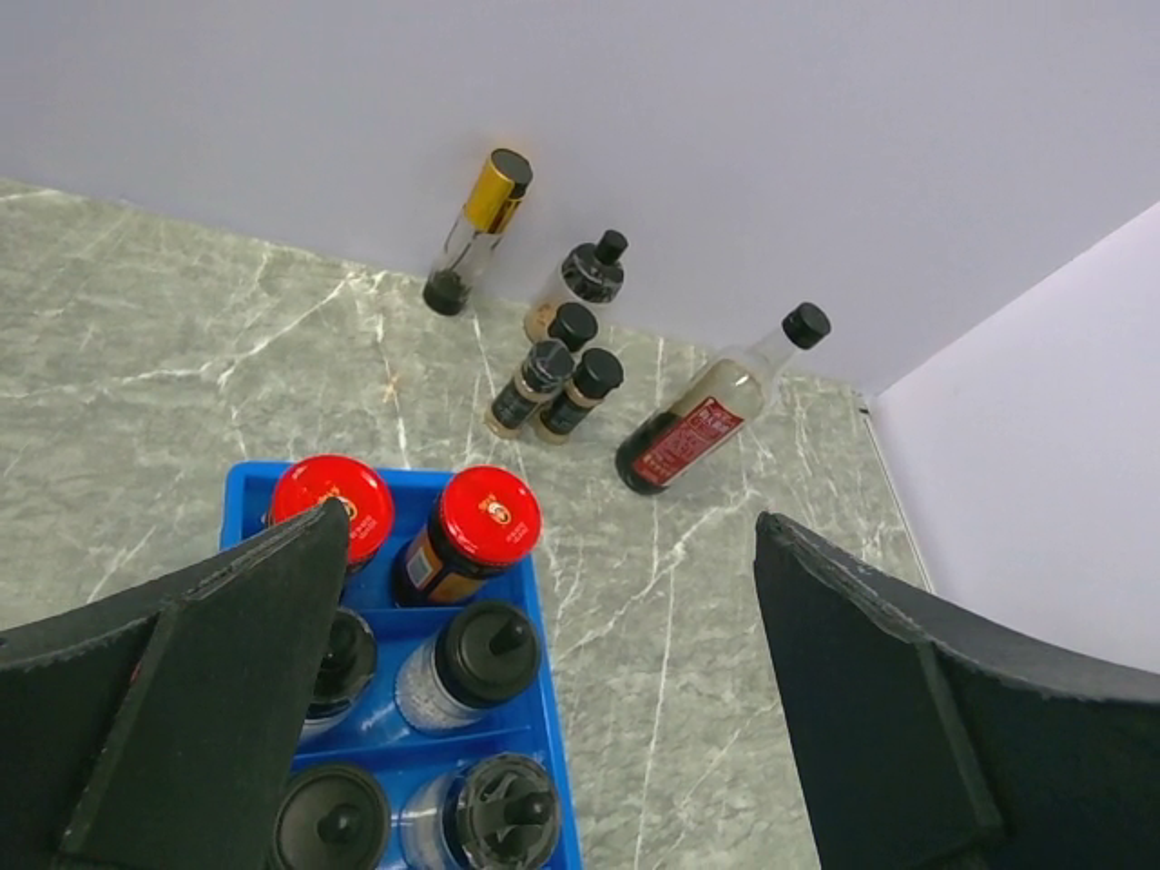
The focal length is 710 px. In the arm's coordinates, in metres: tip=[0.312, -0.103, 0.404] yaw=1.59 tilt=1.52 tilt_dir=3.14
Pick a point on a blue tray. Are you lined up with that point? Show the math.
Blue tray: pixel (372, 738)
Going straight down, the gripper lands at: (255, 800)
Error right in the picture ≈ 0.062 m
Error up in the picture ≈ 0.043 m
Picture right, in the arm's axes = (cos(yaw), sin(yaw)) = (cos(1.59), sin(1.59)) = (-0.019, 1.000)
Picture up, in the arm's axes = (-sin(yaw), cos(yaw)) = (-1.000, -0.019)
Move = error right × picture right + error up × picture up = 0.062 × (-0.019, 1.000) + 0.043 × (-1.000, -0.019) = (-0.044, 0.061) m
Target = tip + move = (0.312, -0.103) + (-0.044, 0.061) = (0.268, -0.042) m
Distance to move = √((-0.044)² + 0.061²) = 0.075 m
Lined up (within 0.02 m)? 0.075 ≥ 0.02, so no
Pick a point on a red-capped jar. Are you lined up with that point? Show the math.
Red-capped jar: pixel (481, 526)
Going straight down, the gripper lands at: (255, 800)
Error right in the picture ≈ 0.072 m
Error up in the picture ≈ 0.139 m
Picture right, in the arm's axes = (cos(yaw), sin(yaw)) = (cos(1.59), sin(1.59)) = (-0.019, 1.000)
Picture up, in the arm's axes = (-sin(yaw), cos(yaw)) = (-1.000, -0.019)
Move = error right × picture right + error up × picture up = 0.072 × (-0.019, 1.000) + 0.139 × (-1.000, -0.019) = (-0.140, 0.069) m
Target = tip + move = (0.312, -0.103) + (-0.140, 0.069) = (0.172, -0.034) m
Distance to move = √((-0.140)² + 0.069²) = 0.156 m
Lined up (within 0.02 m)? 0.156 ≥ 0.02, so no
